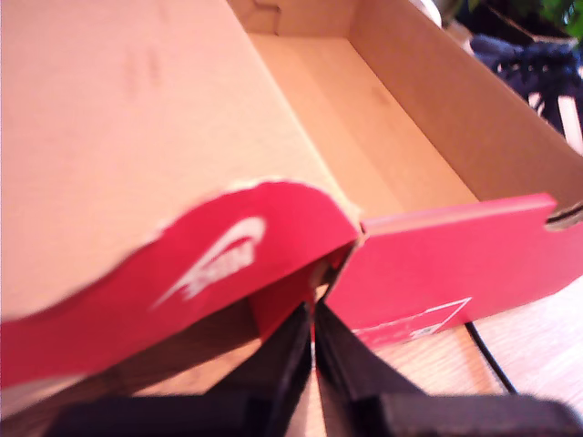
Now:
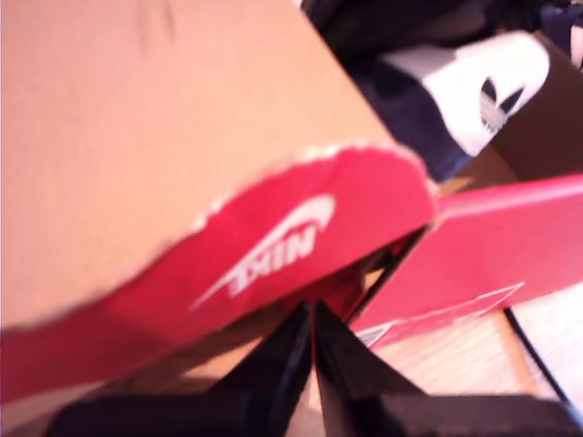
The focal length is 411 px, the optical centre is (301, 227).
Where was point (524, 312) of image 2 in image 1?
[486, 326]
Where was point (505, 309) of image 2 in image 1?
[466, 323]
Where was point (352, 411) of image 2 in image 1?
on the gripper
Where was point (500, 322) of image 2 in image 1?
[463, 335]
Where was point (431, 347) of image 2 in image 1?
[402, 358]
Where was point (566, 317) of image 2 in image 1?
[527, 329]
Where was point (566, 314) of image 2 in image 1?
[527, 326]
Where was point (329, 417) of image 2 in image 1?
on the gripper
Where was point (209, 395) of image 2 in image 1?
on the gripper
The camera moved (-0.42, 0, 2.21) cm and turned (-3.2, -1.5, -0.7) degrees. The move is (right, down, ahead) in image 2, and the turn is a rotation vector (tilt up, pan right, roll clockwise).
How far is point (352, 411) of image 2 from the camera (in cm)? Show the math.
In image 1: it moves with the camera, so can't triangulate
Depth by eye ≈ 7.4 cm
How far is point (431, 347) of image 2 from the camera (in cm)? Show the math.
In image 1: (402, 358)
Lens distortion: small
With the camera's turn undone = (402, 358) rotated by (3.2, 1.5, 0.7) degrees = (410, 335)
Disparity in x = 410 - 431 = -21 px
Pixels from centre = 410 - 301 = 109 px
Depth = (focal length × move right - pixels from centre × move ahead) / disparity = (411 × (-0.42) - 109 × 2.21) / (-21) = (-172.62 - 240.89) / (-21) = -413.51 / (-21) = 19.7 cm
